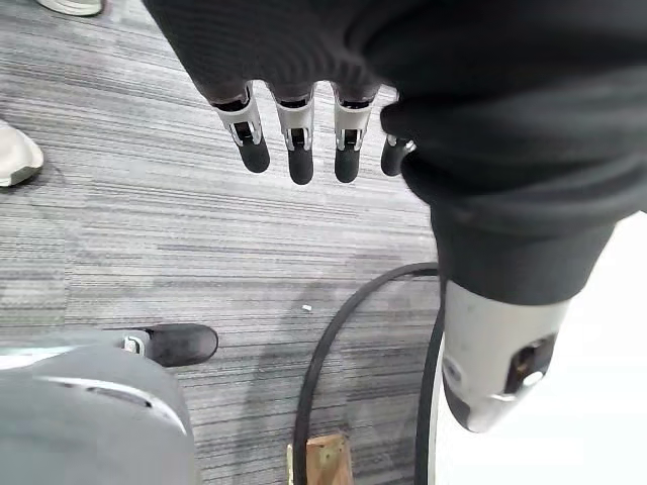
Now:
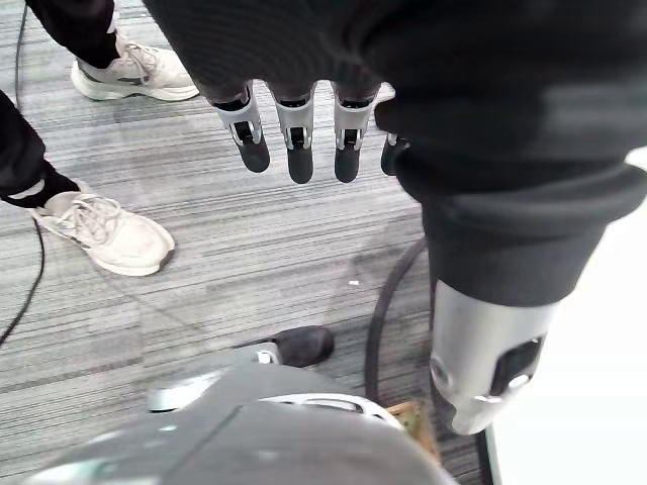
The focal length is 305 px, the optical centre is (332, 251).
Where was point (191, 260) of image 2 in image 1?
[143, 249]
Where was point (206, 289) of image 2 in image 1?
[153, 284]
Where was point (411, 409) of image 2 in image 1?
[336, 442]
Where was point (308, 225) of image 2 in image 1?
[275, 242]
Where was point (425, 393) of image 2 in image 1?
[351, 428]
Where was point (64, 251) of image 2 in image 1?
out of view
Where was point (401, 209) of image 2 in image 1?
[363, 248]
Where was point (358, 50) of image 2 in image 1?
on the gripper
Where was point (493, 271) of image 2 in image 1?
on the gripper
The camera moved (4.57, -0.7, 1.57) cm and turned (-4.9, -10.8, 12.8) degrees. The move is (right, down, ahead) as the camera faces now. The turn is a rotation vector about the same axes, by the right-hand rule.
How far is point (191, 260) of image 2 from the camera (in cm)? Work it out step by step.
In image 1: (143, 249)
Lens distortion: small
With the camera's turn undone = (143, 249) rotated by (4.9, 10.8, -12.8) degrees = (216, 257)
Shift in x = 216 - 191 = 25 px
Pixels from centre = 216 - 332 = -116 px
Depth = (focal length * move right - pixels from centre * move ahead) / shift = (305 * 4.57 - (-116) * 1.57) / 25 = (1393.85 - (-182.12)) / 25 = 1575.97 / 25 = 63.0 cm
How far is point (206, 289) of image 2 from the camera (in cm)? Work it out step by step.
In image 1: (153, 284)
Lens distortion: small
With the camera's turn undone = (153, 284) rotated by (4.9, 10.8, -12.8) degrees = (232, 285)
Shift in x = 232 - 206 = 26 px
Pixels from centre = 232 - 332 = -100 px
Depth = (focal length * move right - pixels from centre * move ahead) / shift = (305 * 4.57 - (-100) * 1.57) / 26 = (1393.85 - (-157)) / 26 = 1550.85 / 26 = 59.6 cm
